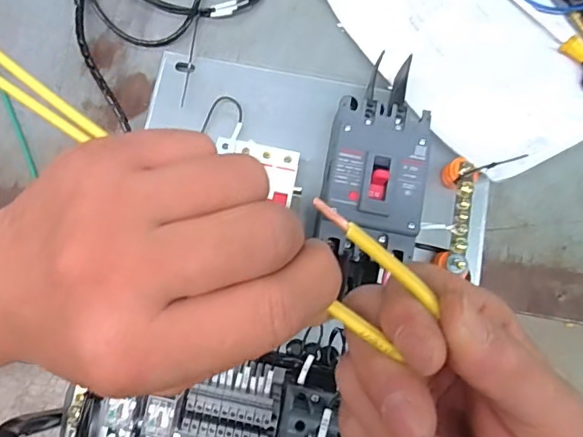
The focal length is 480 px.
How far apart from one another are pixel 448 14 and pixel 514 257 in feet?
0.832

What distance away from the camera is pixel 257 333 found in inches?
5.72

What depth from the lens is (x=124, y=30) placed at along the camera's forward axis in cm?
47.4

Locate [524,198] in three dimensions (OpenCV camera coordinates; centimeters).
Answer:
(21.8, -2.1, 47.5)

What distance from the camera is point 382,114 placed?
1.330 ft

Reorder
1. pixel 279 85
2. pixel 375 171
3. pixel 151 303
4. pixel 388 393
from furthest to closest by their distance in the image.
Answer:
pixel 279 85 > pixel 375 171 > pixel 388 393 > pixel 151 303

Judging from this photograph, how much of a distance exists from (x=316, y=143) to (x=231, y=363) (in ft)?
1.097

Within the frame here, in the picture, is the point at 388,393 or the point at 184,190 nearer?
the point at 184,190

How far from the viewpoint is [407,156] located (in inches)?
15.22

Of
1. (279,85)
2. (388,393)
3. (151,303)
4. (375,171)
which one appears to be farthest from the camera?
(279,85)

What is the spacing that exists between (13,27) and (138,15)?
0.130 metres

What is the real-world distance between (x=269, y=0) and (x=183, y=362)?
0.439 meters

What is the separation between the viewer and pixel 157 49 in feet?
1.545

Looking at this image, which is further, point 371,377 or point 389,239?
point 389,239

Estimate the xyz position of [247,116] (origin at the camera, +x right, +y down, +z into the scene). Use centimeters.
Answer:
(-4.4, -9.9, 45.5)

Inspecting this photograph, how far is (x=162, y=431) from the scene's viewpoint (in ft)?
1.146

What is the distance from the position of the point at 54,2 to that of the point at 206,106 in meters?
0.213

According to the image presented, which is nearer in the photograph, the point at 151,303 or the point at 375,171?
the point at 151,303

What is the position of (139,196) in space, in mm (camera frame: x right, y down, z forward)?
(-46, -7, 142)

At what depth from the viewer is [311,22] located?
48.7 cm

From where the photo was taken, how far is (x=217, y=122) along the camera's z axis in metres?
0.443

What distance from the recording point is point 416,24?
49.6cm
